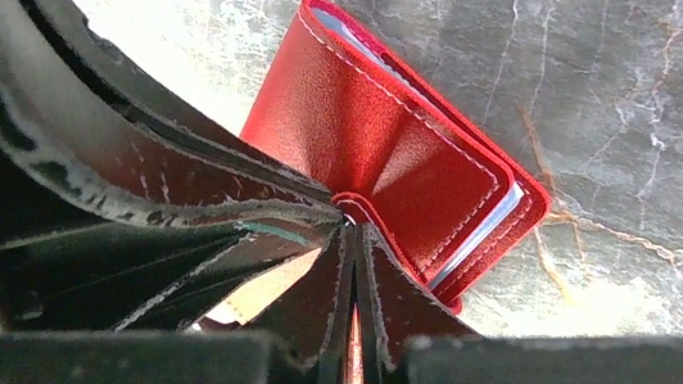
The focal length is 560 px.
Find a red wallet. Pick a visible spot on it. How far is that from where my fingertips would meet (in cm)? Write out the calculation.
Where the fingertips would meet: pixel (357, 235), depth ≈ 14.9 cm
Red wallet: pixel (351, 118), depth ≈ 14.6 cm
Ahead = object depth - fingertip depth = 14.6 - 14.9 = -0.3 cm
Right of the fingertips ≈ -0.2 cm
Down from the fingertips ≈ -3.1 cm
Straight-line distance = √(ahead² + right² + down²) = √((-0.3)² + (-0.2)² + (-3.1)²) = 3.1 cm
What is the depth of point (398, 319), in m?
0.083
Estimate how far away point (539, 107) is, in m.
0.130
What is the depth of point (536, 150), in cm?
13.4
